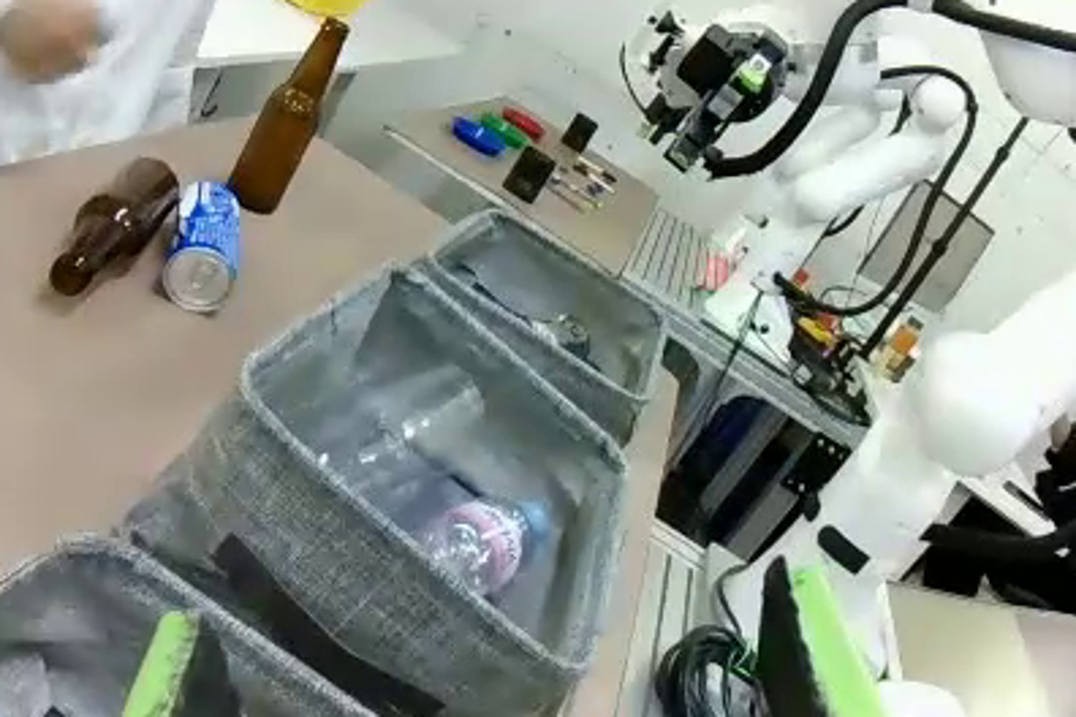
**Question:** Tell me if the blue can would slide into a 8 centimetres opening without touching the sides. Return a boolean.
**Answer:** true

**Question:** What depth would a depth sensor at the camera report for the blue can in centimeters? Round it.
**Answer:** around 69 centimetres

